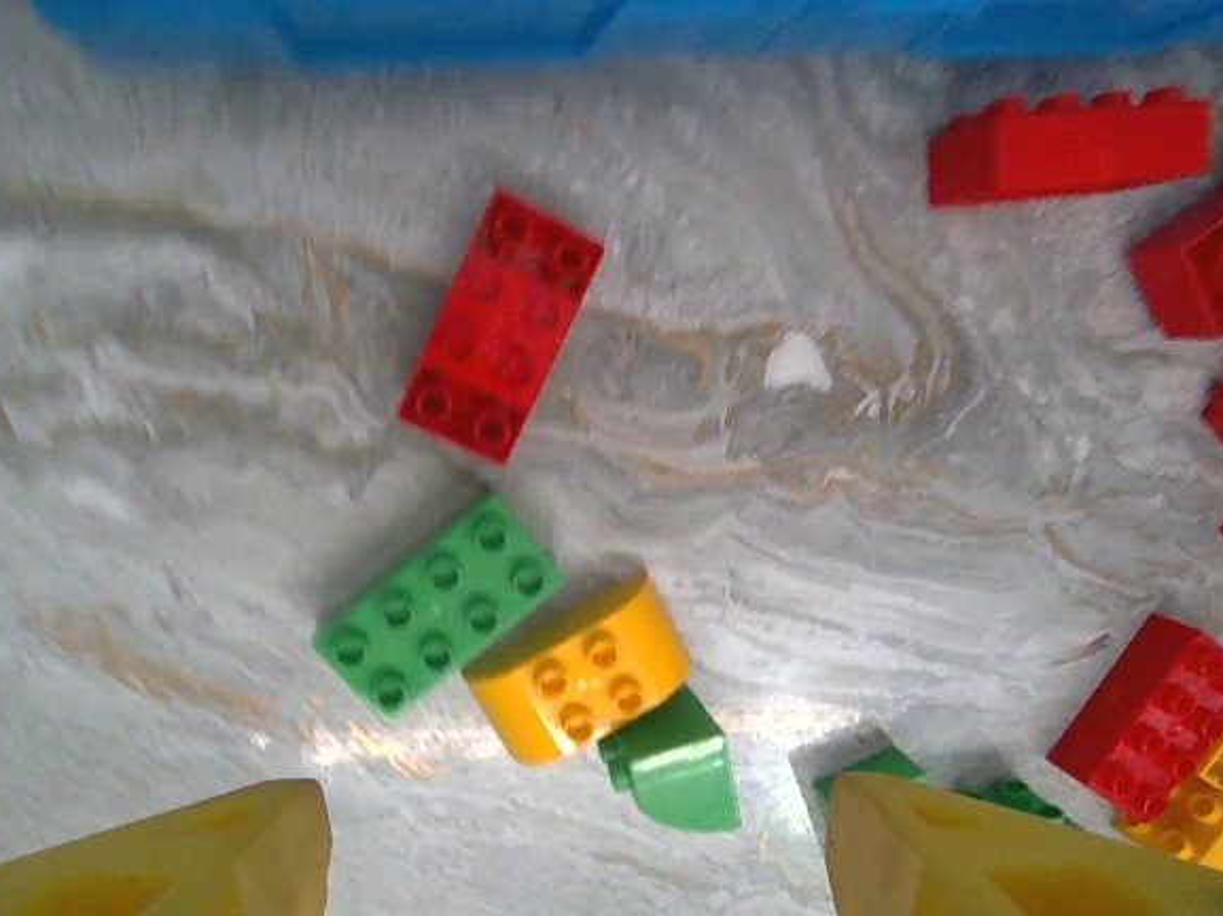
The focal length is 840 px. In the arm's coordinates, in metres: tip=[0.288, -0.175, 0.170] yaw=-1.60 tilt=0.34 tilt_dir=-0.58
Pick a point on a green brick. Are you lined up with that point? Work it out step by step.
Green brick: at (484, 573)
Going straight down, the gripper lands at: (484, 563)
Error right in the picture ~ 0.000 m
Error up in the picture ~ -0.002 m
Picture right, in the arm's axes = (cos(yaw), sin(yaw)) = (cos(-1.60), sin(-1.60)) = (-0.029, -1.000)
Picture up, in the arm's axes = (-sin(yaw), cos(yaw)) = (1.000, -0.029)
Move = error right * picture right + error up * picture up = 0.000 * (-0.029, -1.000) + (-0.002) * (1.000, -0.029) = (-0.002, 0.000) m
New position = tip + move = (0.288, -0.175) + (-0.002, 0.000) = (0.286, -0.175) m
Distance to move = sqrt((-0.002)**2 + 0.000**2) = 0.002 m
Lined up (within 0.02 m)? 0.002 < 0.02, so yes
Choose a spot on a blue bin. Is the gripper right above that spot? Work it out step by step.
Blue bin: at (253, 32)
Going straight down, the gripper lands at: (484, 563)
Error right in the picture ~ -0.046 m
Error up in the picture ~ 0.119 m
Picture right, in the arm's axes = (cos(yaw), sin(yaw)) = (cos(-1.60), sin(-1.60)) = (-0.029, -1.000)
Picture up, in the arm's axes = (-sin(yaw), cos(yaw)) = (1.000, -0.029)
Move = error right * picture right + error up * picture up = -0.046 * (-0.029, -1.000) + 0.119 * (1.000, -0.029) = (0.120, 0.043) m
New position = tip + move = (0.288, -0.175) + (0.120, 0.043) = (0.408, -0.132) m
Distance to move = sqrt(0.120**2 + 0.043**2) = 0.127 m
Lined up (within 0.02 m)? 0.127 >= 0.02, so no
